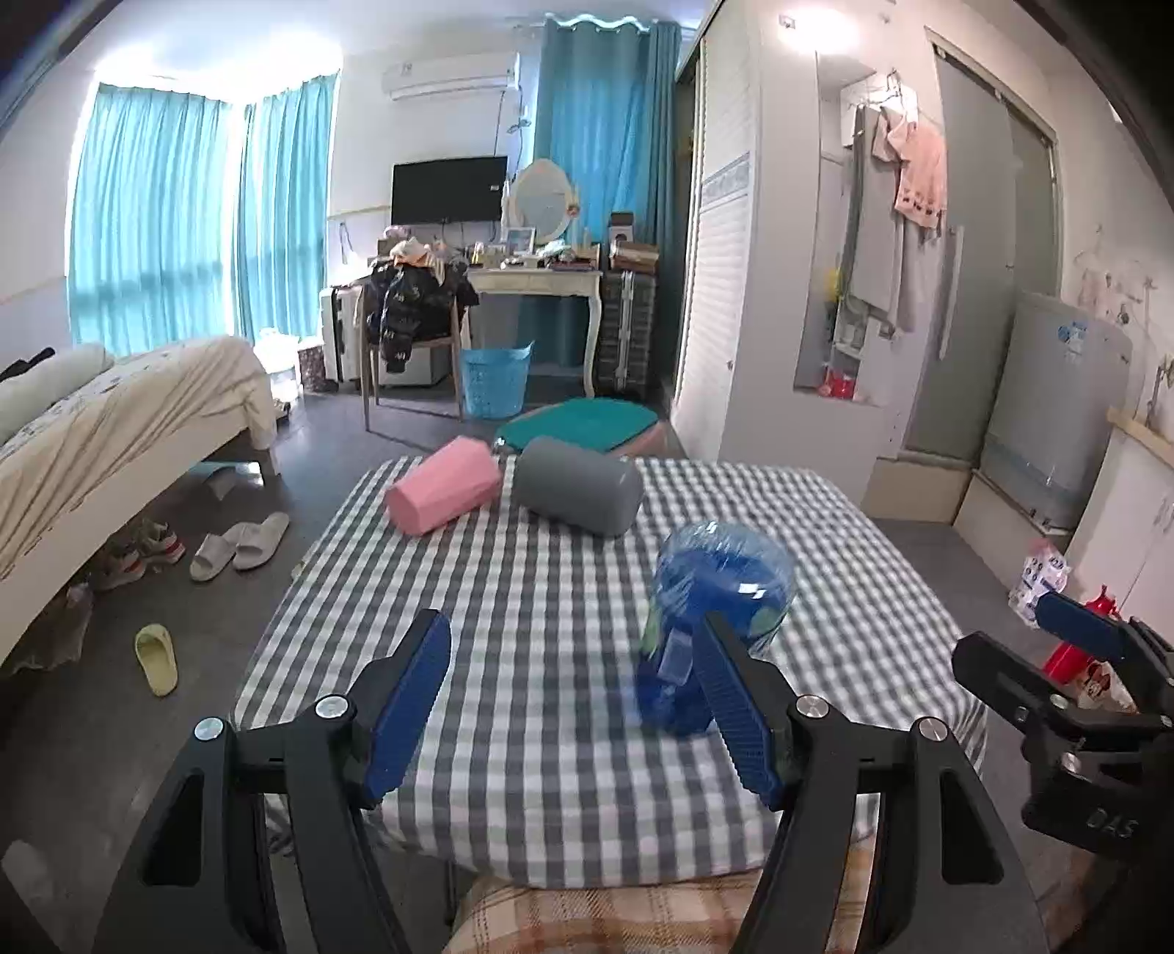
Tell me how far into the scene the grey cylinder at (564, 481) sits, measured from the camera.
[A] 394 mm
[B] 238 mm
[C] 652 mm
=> A
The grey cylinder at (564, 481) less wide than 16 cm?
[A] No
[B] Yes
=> B
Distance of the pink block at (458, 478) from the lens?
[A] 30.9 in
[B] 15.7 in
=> B
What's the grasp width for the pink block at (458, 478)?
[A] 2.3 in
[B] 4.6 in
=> A
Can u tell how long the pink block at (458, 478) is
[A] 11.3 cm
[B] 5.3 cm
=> A
